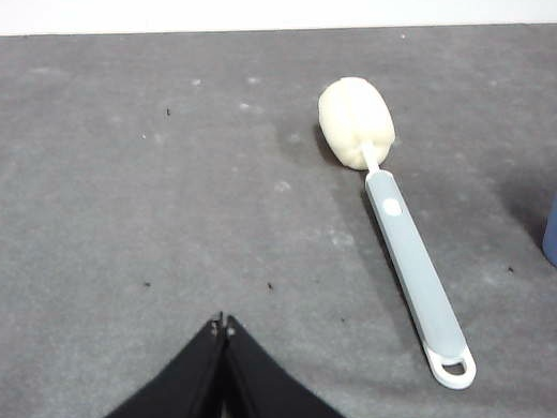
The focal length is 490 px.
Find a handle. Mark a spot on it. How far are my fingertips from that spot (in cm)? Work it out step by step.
Where the fingertips would meet: pixel (221, 332), depth ≈ 13.3 cm
Handle: pixel (443, 341), depth ≈ 23.7 cm
Ahead = object depth - fingertip depth = 23.7 - 13.3 = 10.4 cm
Right of the fingertips ≈ 10.7 cm
Down from the fingertips ≈ 2.5 cm
Total distance = √(ahead² + right² + down²) = √(10.4² + 10.7² + 2.5²) = 15.1 cm
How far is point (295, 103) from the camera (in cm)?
49.4
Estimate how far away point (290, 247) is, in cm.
31.2
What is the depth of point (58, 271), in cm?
29.7
